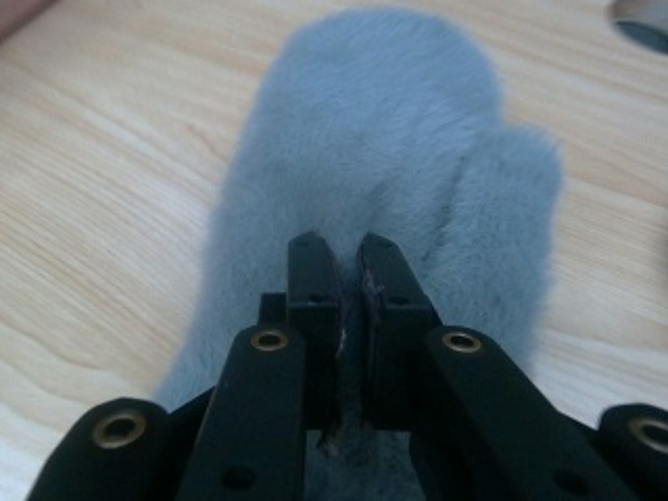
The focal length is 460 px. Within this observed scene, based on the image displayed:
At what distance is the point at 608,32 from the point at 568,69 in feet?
0.126

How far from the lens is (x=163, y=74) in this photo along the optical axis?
197 millimetres

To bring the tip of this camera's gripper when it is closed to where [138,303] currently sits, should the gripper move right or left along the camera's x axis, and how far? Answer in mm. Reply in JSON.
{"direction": "left", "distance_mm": 64}

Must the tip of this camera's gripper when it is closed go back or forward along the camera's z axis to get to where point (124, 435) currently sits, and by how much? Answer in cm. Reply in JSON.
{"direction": "back", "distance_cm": 6.2}

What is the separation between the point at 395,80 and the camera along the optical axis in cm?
14.6

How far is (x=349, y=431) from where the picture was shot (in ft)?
0.270

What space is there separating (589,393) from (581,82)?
141mm

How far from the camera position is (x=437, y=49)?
16.4cm

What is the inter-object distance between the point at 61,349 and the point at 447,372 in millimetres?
126

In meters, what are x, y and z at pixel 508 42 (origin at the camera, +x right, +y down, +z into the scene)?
(0.083, -0.099, 0.224)

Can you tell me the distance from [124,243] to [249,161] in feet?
0.201

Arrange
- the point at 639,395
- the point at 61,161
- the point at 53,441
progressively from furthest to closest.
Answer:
the point at 61,161 → the point at 639,395 → the point at 53,441

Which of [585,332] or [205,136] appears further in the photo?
[205,136]

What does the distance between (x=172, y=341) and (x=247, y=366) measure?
3.53 inches

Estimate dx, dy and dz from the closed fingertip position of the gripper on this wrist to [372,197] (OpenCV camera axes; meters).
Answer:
(0.011, -0.020, 0.005)

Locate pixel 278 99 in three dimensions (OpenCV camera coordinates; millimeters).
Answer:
(-18, -48, 143)

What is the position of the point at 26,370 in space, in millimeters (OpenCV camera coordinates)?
(-96, 37, 132)

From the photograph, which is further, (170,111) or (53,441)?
(170,111)

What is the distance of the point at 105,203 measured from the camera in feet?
0.534

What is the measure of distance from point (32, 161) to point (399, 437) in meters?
0.172

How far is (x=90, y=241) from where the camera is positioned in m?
0.155

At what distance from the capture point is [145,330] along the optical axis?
0.465ft

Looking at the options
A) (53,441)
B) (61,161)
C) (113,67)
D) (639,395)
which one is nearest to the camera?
(53,441)

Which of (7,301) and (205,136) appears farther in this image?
(205,136)

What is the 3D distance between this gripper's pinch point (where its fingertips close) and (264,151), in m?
0.043

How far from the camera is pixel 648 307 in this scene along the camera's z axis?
0.525 ft

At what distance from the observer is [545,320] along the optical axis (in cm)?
15.4
